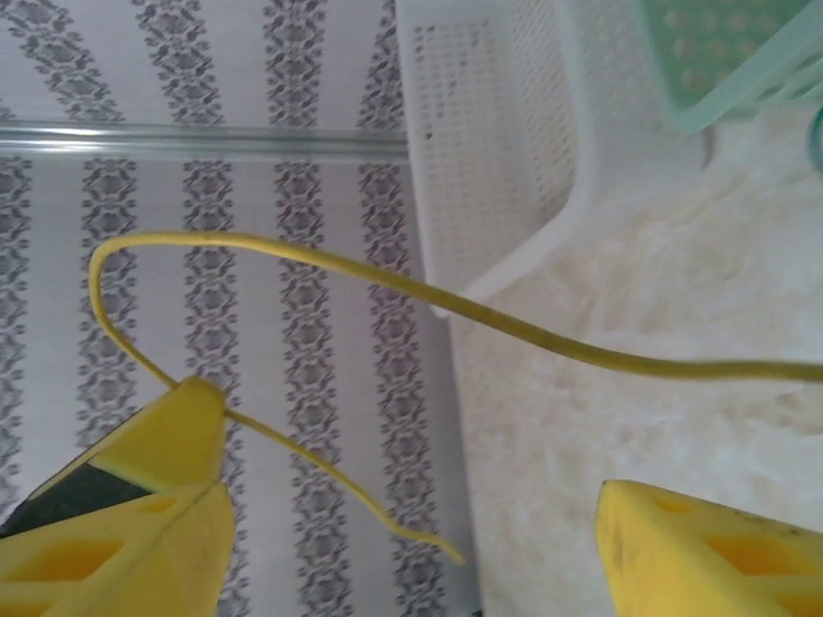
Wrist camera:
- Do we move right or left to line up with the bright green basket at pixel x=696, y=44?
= right
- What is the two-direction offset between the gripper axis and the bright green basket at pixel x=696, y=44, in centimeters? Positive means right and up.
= (12.3, 8.3)
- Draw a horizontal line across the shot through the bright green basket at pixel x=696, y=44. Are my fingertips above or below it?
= below
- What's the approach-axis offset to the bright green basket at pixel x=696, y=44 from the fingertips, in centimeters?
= 17.6
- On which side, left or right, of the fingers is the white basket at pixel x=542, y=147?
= right
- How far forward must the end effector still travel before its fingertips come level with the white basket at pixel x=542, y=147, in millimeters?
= 392
